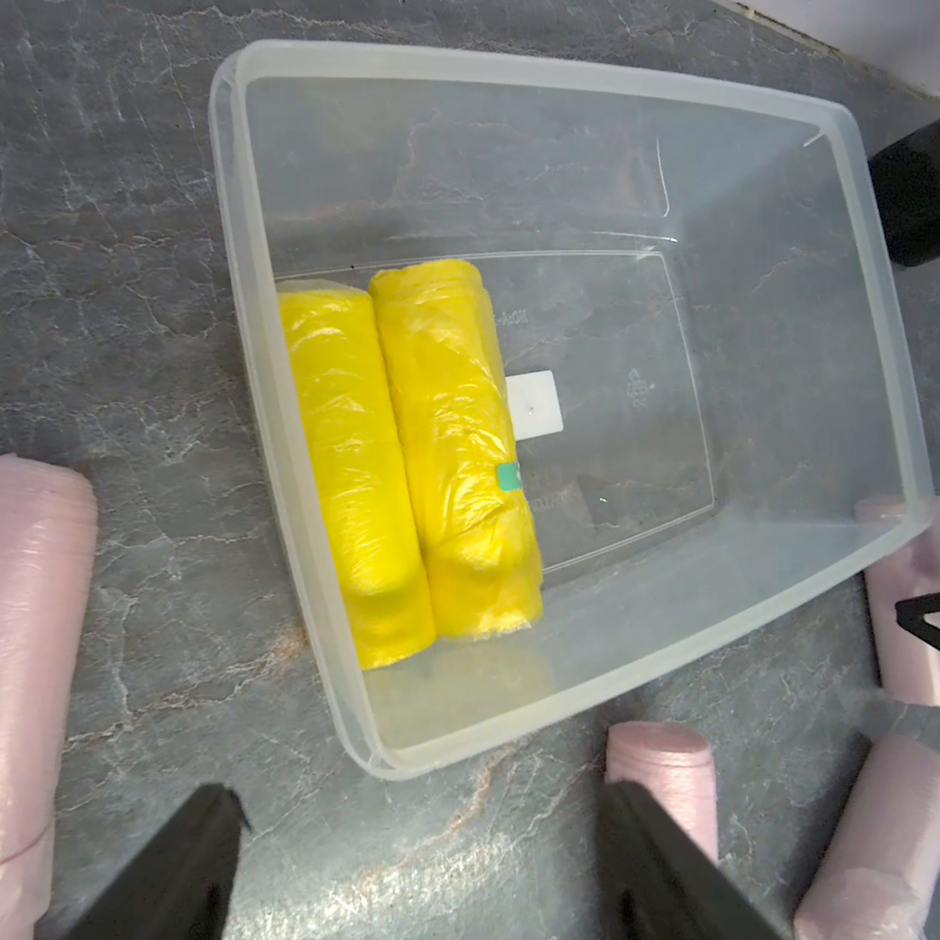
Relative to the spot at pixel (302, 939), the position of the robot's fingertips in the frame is higher.
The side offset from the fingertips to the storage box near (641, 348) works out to 137 mm to the right.
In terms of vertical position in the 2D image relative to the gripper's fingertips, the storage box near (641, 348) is further up.
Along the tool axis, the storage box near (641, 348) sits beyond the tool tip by 265 mm.
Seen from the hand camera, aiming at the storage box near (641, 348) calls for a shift up.
